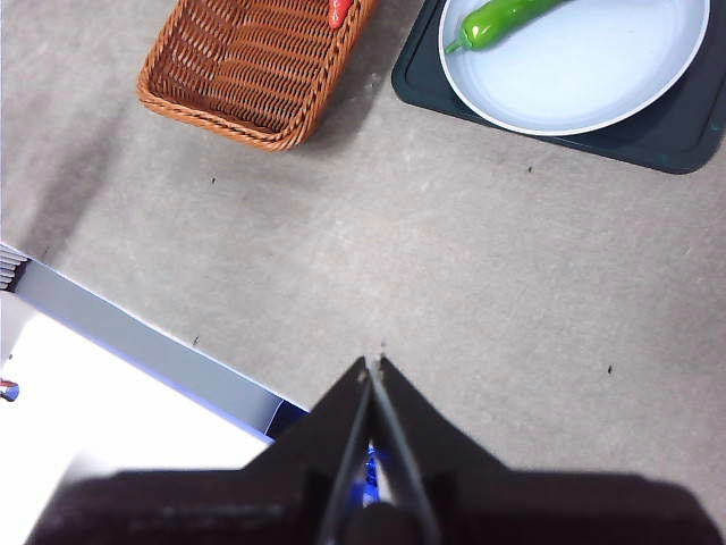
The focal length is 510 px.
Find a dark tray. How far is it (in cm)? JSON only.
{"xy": [674, 136], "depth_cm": 38.2}
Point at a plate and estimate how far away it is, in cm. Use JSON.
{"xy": [593, 61], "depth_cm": 41.2}
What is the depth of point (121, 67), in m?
0.582
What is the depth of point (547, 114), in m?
0.413
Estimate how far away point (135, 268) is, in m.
0.512
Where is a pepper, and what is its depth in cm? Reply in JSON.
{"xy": [497, 17], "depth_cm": 41.8}
